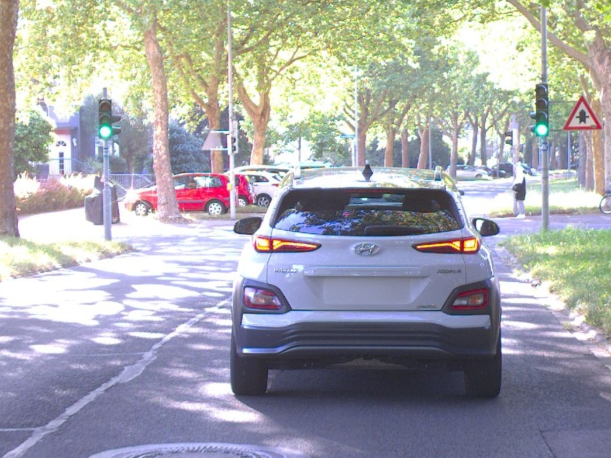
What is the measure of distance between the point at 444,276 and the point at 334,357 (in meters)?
0.87

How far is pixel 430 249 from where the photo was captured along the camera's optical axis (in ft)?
42.1

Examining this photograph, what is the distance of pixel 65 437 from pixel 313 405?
6.83ft

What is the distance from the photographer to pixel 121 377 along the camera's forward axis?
49.7 ft

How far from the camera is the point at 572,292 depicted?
23.7 m

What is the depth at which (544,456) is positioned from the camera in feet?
36.0

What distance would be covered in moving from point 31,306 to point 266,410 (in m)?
10.8

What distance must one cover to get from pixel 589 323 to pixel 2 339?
560cm

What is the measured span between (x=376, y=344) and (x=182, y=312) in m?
9.33

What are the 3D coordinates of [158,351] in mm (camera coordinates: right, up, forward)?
(-1253, -1043, 17223)

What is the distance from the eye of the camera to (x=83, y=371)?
1564 cm

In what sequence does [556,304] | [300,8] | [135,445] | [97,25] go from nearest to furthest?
[135,445] → [556,304] → [97,25] → [300,8]

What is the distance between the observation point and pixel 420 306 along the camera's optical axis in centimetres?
1275

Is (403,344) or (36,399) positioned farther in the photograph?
(36,399)

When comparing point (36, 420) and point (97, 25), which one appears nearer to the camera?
point (36, 420)

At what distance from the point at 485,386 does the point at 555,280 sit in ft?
45.2

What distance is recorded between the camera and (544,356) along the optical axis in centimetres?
1665

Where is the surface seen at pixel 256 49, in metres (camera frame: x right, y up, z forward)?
(-1.81, 6.67, 74.75)

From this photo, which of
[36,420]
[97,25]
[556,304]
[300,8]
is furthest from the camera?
[300,8]

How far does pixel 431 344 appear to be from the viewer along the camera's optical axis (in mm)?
12723

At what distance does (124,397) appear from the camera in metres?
13.7

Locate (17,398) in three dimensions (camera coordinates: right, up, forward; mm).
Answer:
(-1999, -1166, 14004)

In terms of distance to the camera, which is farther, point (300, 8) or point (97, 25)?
point (300, 8)
